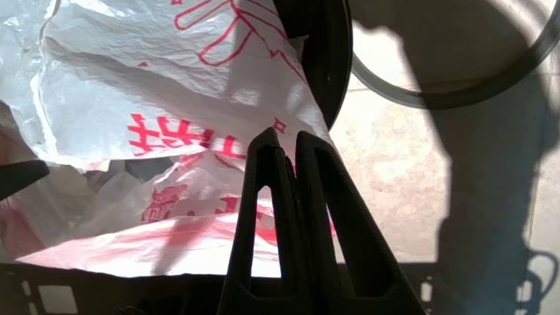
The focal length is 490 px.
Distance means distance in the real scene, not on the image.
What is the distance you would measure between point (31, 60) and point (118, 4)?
0.199 feet

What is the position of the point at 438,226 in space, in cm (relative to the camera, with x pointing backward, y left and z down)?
(-68.8, -21.9, 9.6)

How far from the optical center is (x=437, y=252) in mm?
711

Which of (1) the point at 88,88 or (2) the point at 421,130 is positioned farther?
(2) the point at 421,130

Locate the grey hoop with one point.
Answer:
[471, 4]

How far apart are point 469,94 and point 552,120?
10.6 centimetres

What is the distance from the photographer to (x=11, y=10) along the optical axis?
289mm

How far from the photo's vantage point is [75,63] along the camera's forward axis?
0.855 feet

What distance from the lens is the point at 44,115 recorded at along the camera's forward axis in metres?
0.270

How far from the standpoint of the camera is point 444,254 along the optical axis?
711 millimetres

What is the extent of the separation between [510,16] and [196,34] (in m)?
0.404

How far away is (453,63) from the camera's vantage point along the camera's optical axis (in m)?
0.576

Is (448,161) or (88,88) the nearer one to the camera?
(88,88)

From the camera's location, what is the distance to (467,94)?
0.587 m

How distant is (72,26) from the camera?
0.916ft

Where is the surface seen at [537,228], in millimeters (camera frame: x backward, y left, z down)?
(-670, -345, 96)

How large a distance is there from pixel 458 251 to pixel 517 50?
0.292 meters

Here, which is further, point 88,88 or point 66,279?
point 66,279
